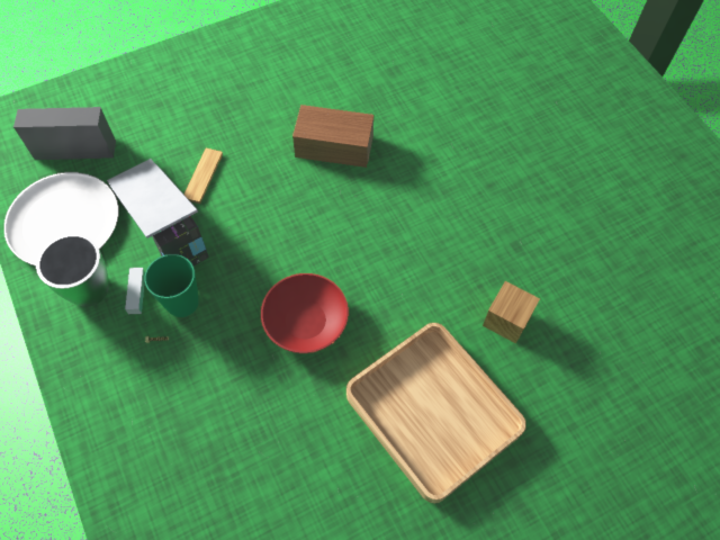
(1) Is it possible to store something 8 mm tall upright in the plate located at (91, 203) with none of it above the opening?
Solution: yes
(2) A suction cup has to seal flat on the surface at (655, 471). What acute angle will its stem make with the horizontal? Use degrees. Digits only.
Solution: 90
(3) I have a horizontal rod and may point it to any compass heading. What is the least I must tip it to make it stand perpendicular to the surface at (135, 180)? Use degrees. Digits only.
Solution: 62
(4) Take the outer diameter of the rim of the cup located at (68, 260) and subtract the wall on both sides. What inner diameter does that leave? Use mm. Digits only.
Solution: 74
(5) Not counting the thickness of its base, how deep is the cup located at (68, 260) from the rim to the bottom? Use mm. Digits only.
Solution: 80
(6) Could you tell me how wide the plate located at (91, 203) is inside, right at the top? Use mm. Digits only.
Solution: 160
